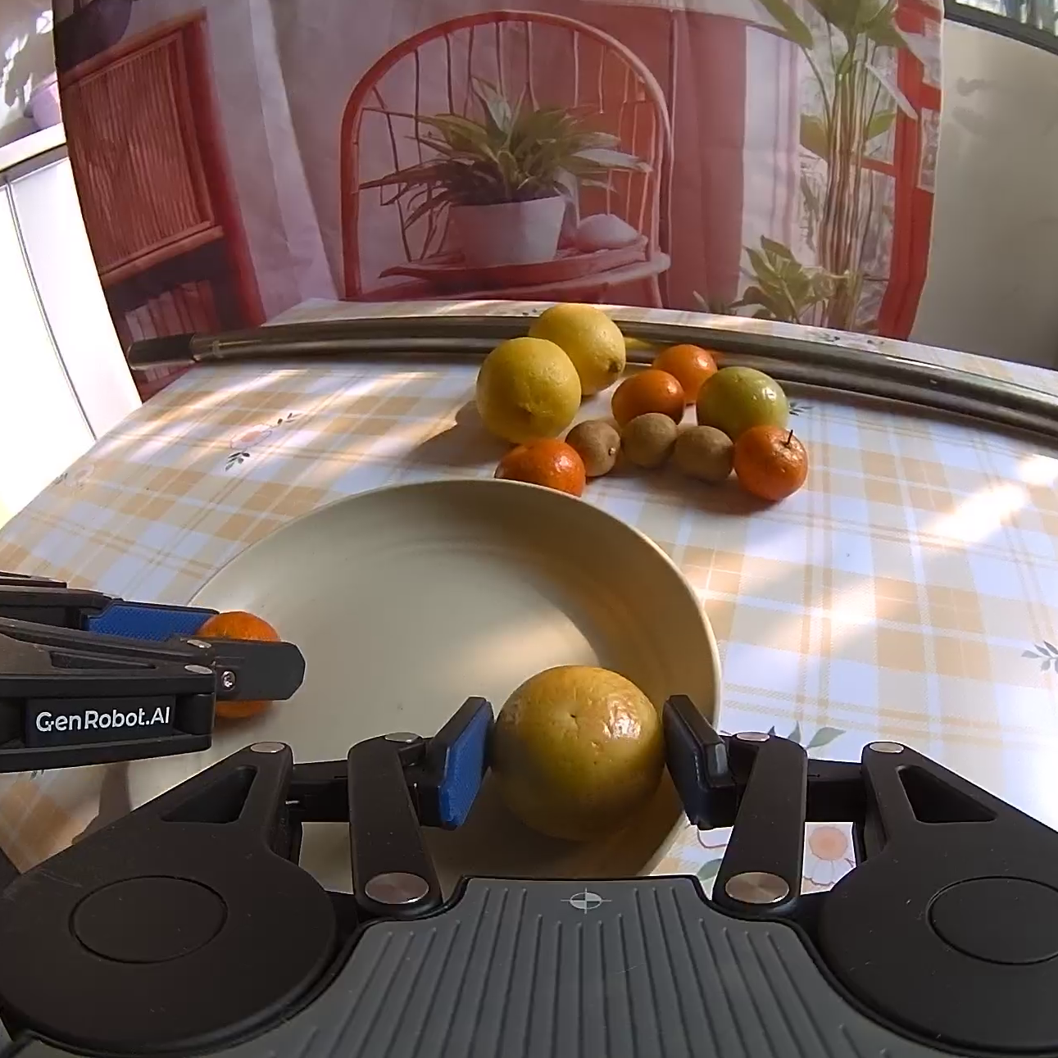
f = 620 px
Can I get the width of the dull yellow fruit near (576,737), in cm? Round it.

Approx. 4 centimeters

